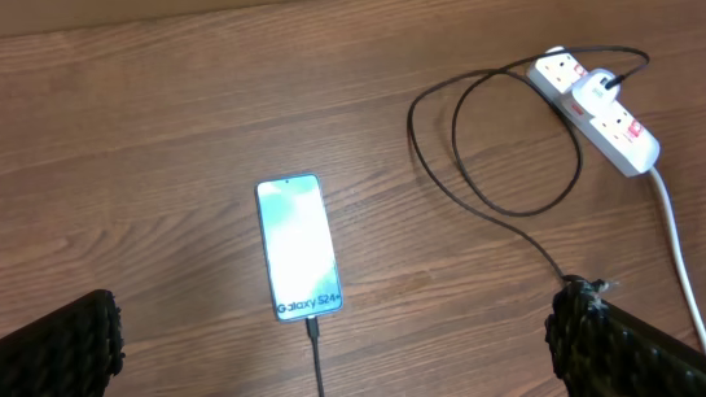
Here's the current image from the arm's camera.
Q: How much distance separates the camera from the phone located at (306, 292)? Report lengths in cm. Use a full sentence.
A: From where the picture was taken, the phone located at (306, 292) is about 46.8 cm away.
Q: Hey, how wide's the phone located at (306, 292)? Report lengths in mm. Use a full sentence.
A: Side to side, the width of the phone located at (306, 292) is about 75 mm.
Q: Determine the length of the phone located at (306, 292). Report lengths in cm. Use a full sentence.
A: The true length of the phone located at (306, 292), not its pixel size, is 15.7 cm.
